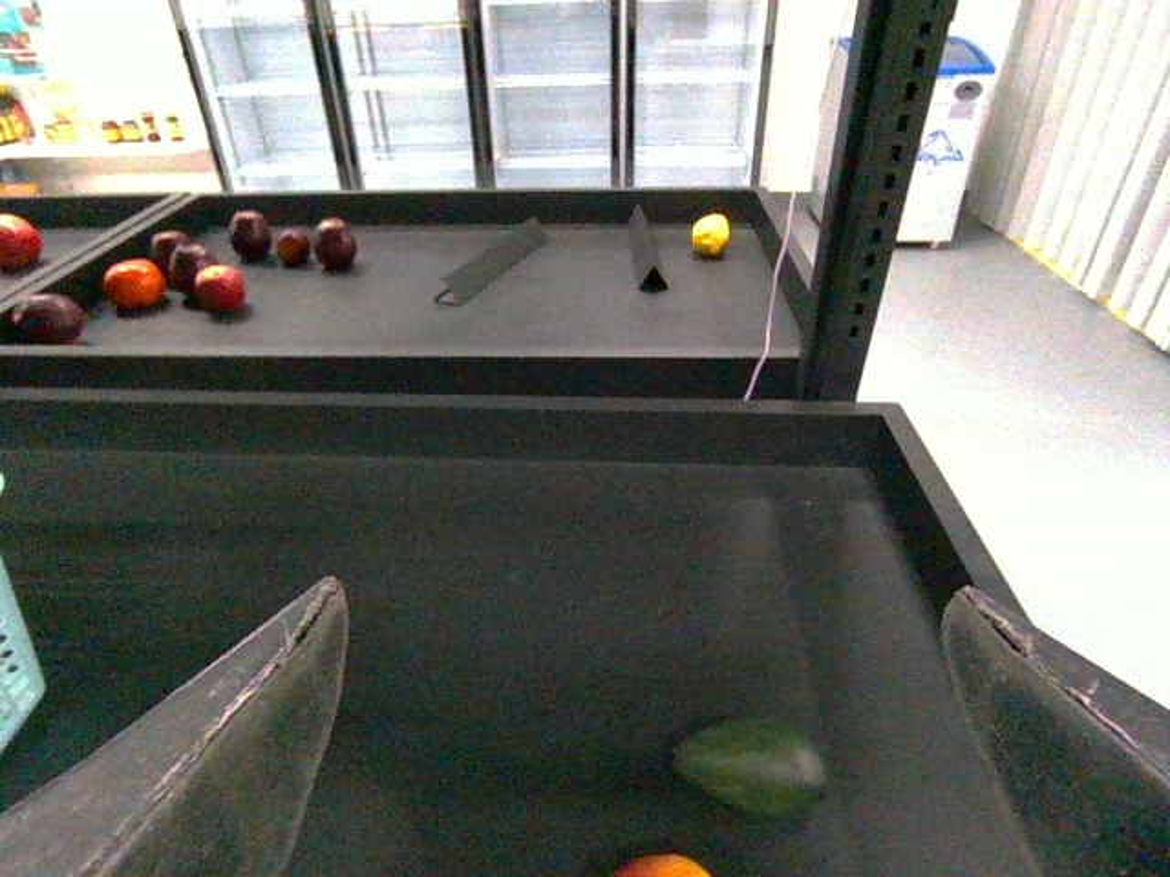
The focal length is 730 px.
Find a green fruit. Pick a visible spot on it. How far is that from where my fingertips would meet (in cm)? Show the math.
Where the fingertips would meet: at (642, 610), depth ≈ 10.0 cm
Green fruit: at (752, 762), depth ≈ 45.8 cm
Ahead = object depth - fingertip depth = 45.8 - 10.0 = 35.8 cm
Right of the fingertips ≈ 9.7 cm
Down from the fingertips ≈ 17.7 cm
Straight-line distance = √(ahead² + right² + down²) = √(35.8² + 9.7² + 17.7²) = 41.1 cm
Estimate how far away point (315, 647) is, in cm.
8.7
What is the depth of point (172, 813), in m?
0.064
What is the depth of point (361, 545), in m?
0.699
